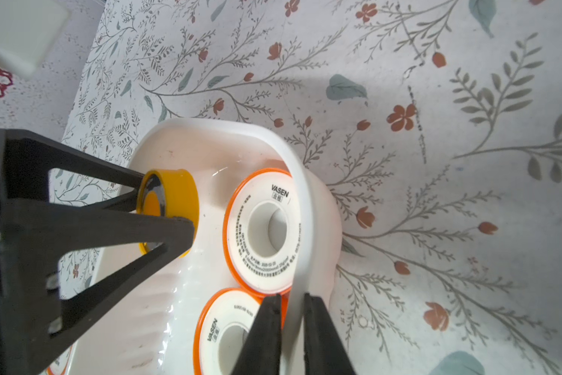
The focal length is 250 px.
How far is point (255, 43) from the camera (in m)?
0.24
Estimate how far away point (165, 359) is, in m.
0.22
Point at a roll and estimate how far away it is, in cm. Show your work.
Location: (168, 197)
Endpoints: (141, 183), (198, 206)
Size in the image = √((198 - 141)² + (206 - 183)²) = 61 px
Actual size ≈ 4.0 cm
Depth = focal length · actual size / size in the image = 250 · 4.0 / 61 = 16.4 cm
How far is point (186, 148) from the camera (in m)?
0.18
